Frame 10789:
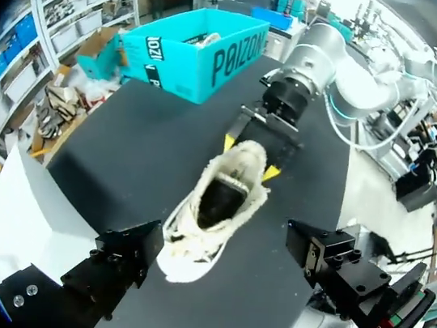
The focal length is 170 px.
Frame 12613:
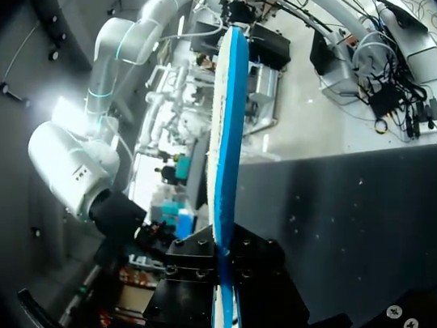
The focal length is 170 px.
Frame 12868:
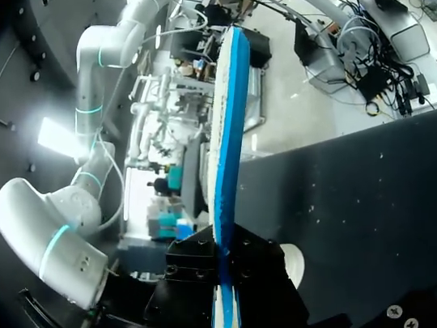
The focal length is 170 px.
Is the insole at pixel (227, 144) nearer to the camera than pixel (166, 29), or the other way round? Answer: The insole at pixel (227, 144)
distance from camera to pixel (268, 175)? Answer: About 38.2 cm
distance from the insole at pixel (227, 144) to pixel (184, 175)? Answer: About 204.8 cm
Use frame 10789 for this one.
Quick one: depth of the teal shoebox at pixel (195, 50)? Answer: About 27.2 cm
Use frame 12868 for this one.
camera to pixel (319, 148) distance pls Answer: About 24.3 cm
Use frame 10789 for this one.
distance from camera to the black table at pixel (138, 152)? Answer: About 32.7 cm
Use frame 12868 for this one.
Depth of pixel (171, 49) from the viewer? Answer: About 177.1 cm
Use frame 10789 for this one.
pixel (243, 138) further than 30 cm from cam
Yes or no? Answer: Yes
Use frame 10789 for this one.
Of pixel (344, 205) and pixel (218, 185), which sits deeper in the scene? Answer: Pixel (344, 205)
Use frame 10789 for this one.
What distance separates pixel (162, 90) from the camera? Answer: About 41.8 cm
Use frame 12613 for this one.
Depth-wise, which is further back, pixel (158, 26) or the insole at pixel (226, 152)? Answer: Pixel (158, 26)
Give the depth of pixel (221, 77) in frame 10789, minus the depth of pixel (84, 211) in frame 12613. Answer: 23.3 cm
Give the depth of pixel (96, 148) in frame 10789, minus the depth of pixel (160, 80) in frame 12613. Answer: -404.5 cm
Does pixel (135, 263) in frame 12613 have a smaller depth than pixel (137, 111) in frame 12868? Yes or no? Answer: No
